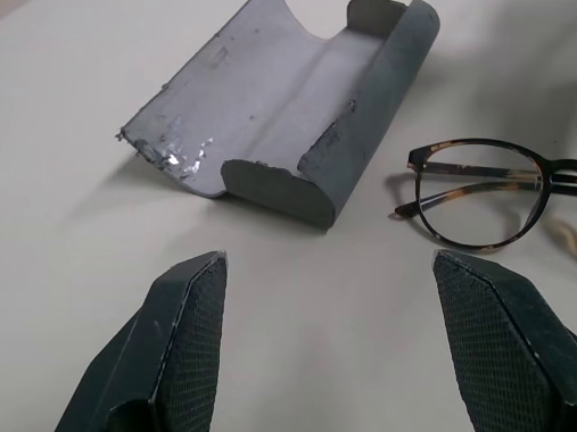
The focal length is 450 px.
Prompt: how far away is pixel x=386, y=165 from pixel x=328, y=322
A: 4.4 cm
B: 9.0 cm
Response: B

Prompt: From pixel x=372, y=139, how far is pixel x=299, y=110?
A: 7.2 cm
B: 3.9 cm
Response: A

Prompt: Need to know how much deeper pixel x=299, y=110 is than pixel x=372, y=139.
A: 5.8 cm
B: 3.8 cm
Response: A

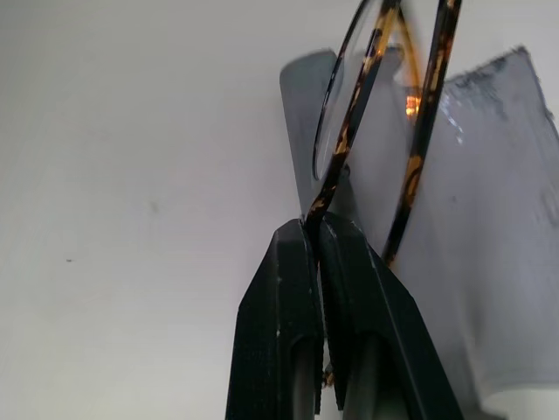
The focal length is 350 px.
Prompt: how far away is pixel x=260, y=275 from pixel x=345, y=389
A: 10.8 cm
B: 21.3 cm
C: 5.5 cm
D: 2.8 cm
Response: D

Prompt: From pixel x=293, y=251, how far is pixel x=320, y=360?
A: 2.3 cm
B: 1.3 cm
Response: A

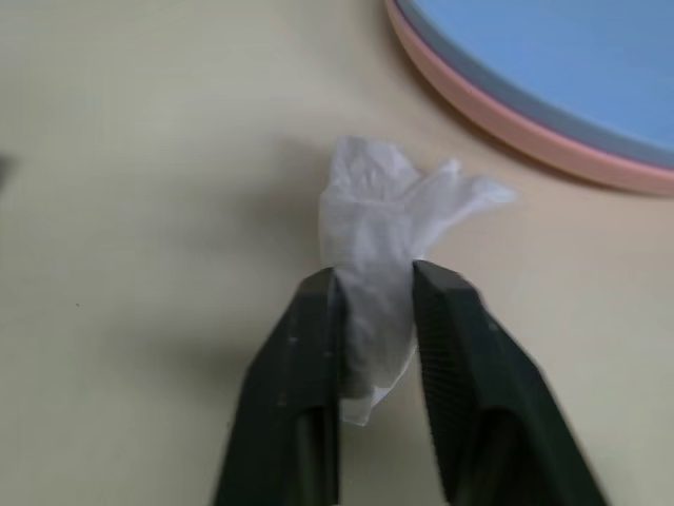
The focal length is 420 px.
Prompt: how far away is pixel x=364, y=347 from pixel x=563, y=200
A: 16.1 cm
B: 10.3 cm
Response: B

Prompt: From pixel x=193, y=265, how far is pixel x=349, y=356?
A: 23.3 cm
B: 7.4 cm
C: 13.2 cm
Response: B

